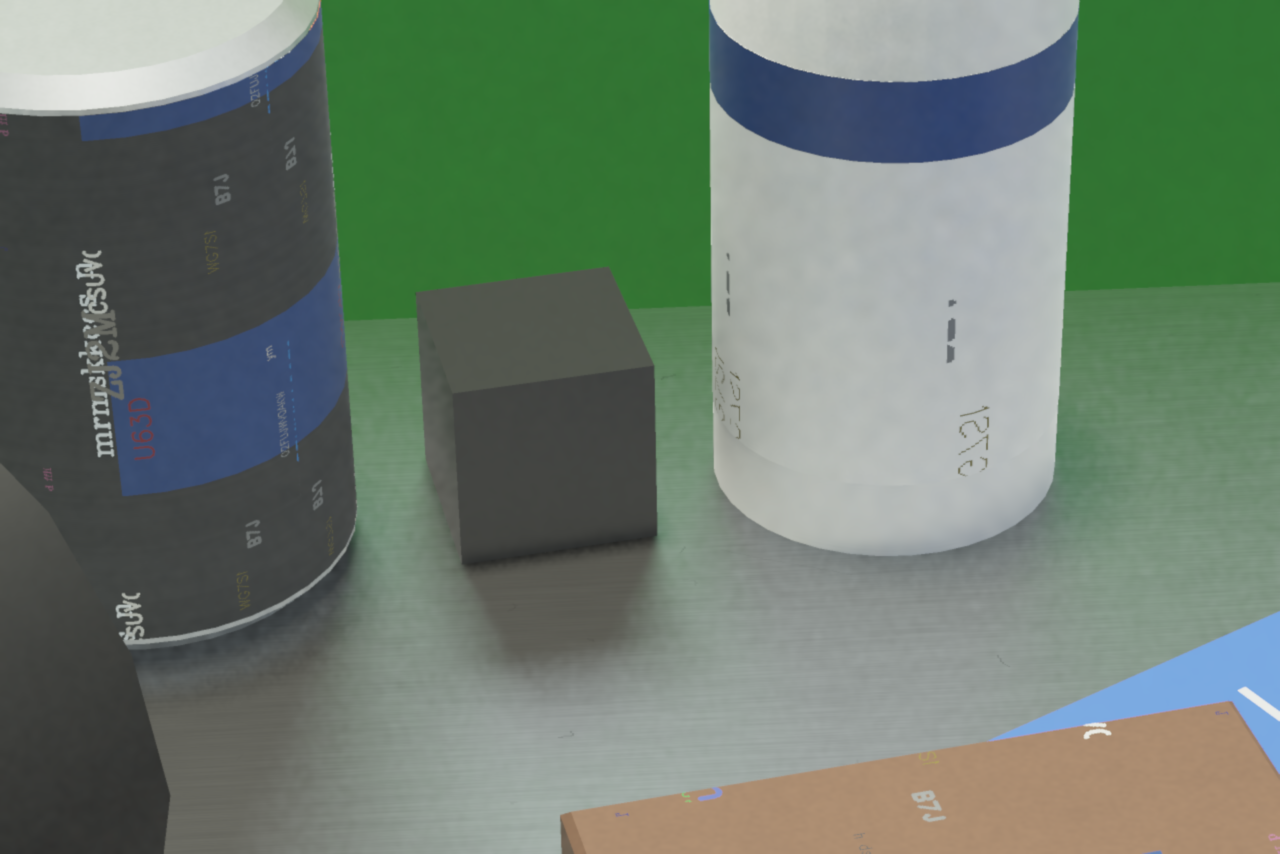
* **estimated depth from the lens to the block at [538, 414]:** 63 centimeters.
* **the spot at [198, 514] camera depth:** 60 centimeters.
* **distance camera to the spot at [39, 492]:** 60 centimeters.
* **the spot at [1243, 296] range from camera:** 71 centimeters.
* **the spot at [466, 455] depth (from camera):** 63 centimeters.
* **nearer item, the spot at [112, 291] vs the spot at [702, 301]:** The spot at [112, 291].
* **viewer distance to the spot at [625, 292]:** 103 centimeters.
